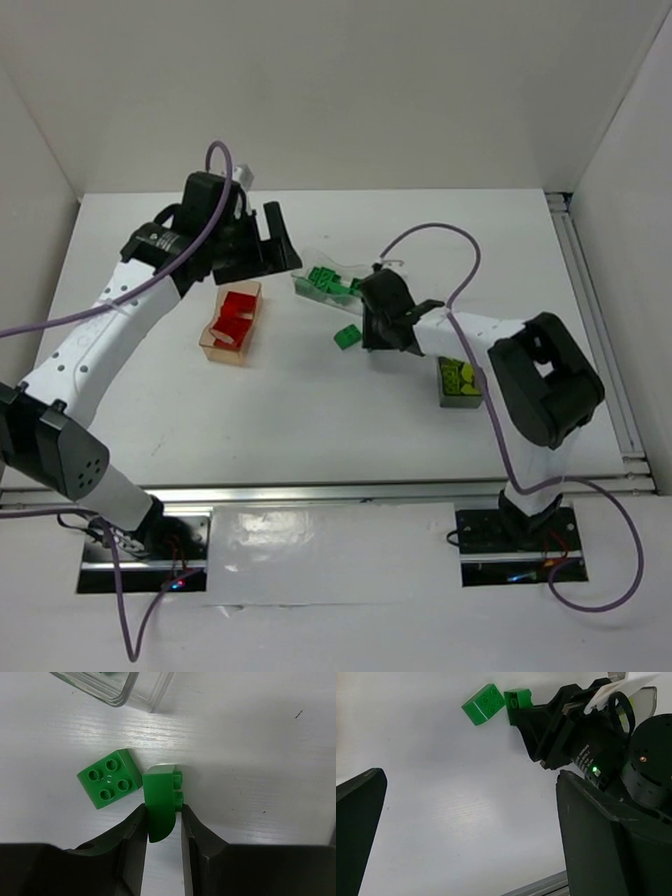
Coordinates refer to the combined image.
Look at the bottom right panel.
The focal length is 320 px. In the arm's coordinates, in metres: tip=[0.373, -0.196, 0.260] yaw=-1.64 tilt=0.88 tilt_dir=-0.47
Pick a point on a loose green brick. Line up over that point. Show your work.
Loose green brick: pixel (484, 703)
Going straight down, the gripper lands at: (384, 737)
Gap right in the picture ~ 0.117 m
Gap up in the picture ~ 0.041 m
Picture right, in the arm's axes = (cos(yaw), sin(yaw)) = (cos(-1.64), sin(-1.64)) = (-0.069, -0.998)
Picture up, in the arm's axes = (-sin(yaw), cos(yaw)) = (0.998, -0.069)
Move = gap right * picture right + gap up * picture up = 0.117 * (-0.069, -0.998) + 0.041 * (0.998, -0.069) = (0.033, -0.120) m
New position = tip + move = (0.373, -0.196) + (0.033, -0.120) = (0.406, -0.316) m
Length of the move = sqrt(0.033**2 + (-0.120)**2) = 0.124 m
Lined up already (within 0.02 m)? 0.124 >= 0.02, so no
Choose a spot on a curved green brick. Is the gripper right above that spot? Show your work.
Curved green brick: pixel (518, 698)
Going straight down, the gripper lands at: (384, 737)
Gap right in the picture ~ 0.161 m
Gap up in the picture ~ 0.048 m
Picture right, in the arm's axes = (cos(yaw), sin(yaw)) = (cos(-1.64), sin(-1.64)) = (-0.069, -0.998)
Picture up, in the arm's axes = (-sin(yaw), cos(yaw)) = (0.998, -0.069)
Move = gap right * picture right + gap up * picture up = 0.161 * (-0.069, -0.998) + 0.048 * (0.998, -0.069) = (0.037, -0.164) m
New position = tip + move = (0.373, -0.196) + (0.037, -0.164) = (0.410, -0.360) m
Length of the move = sqrt(0.037**2 + (-0.164)**2) = 0.168 m
Lined up (within 0.02 m)? 0.168 >= 0.02, so no
